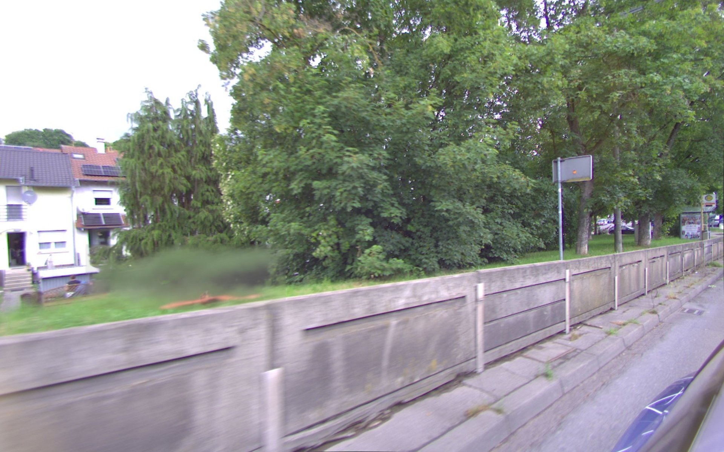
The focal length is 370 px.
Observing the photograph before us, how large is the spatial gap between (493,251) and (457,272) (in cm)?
296

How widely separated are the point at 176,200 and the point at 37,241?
12838mm

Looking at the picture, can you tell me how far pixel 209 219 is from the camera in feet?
61.9

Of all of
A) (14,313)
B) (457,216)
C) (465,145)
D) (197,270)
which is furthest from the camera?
(14,313)

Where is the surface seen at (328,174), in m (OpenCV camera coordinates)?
(-0.65, -1.03, 8.45)

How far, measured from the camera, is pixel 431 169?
798 cm

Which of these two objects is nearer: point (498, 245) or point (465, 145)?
point (465, 145)

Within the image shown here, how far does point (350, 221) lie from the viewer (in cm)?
814

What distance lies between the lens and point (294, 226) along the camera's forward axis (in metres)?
7.91

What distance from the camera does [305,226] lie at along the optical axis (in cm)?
804

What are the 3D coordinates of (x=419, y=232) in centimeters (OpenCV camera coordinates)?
(149, 24, 889)

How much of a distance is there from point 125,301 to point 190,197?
288 inches

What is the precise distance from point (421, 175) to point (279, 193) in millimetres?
3395

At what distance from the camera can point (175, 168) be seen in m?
17.5

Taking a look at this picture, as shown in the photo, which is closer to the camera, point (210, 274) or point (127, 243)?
point (210, 274)

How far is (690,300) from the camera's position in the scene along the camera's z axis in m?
7.52

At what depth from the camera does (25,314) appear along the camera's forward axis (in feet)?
44.8

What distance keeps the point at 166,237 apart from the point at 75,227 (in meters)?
12.4

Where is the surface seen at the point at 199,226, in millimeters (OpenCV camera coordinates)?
(-7810, 255, 18500)

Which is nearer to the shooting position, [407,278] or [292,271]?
[407,278]

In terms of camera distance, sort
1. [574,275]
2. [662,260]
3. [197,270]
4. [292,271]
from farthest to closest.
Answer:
[197,270] > [292,271] > [662,260] > [574,275]

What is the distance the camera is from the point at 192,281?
14.2 m

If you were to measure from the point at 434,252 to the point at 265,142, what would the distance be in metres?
5.03
